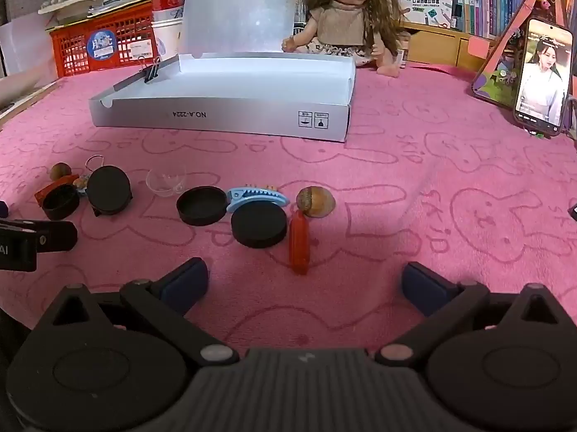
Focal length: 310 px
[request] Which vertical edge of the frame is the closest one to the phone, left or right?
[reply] Right.
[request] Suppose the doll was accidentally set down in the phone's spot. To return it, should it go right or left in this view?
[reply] Left.
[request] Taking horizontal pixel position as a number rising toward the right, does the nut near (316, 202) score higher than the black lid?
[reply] Yes.
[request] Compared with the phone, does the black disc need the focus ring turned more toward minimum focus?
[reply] Yes.
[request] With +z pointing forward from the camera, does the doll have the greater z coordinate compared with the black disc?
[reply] Yes.
